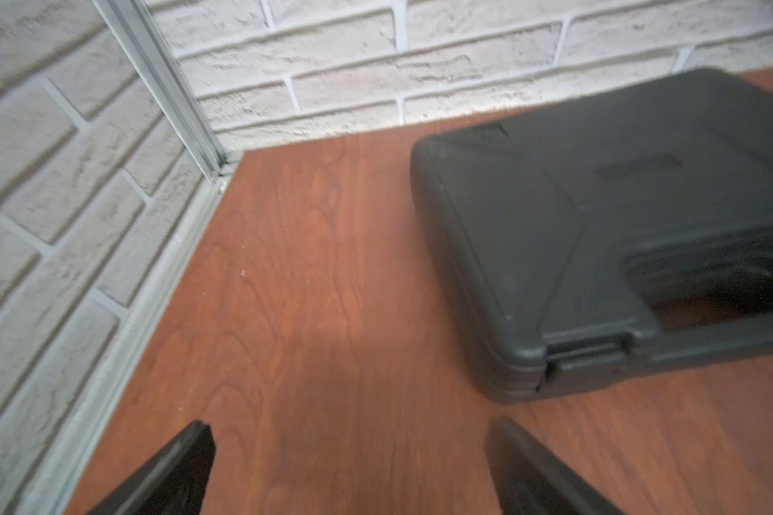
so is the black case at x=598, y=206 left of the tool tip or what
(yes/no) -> no
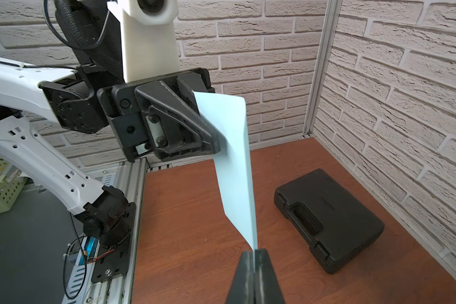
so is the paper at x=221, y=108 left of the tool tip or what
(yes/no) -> yes
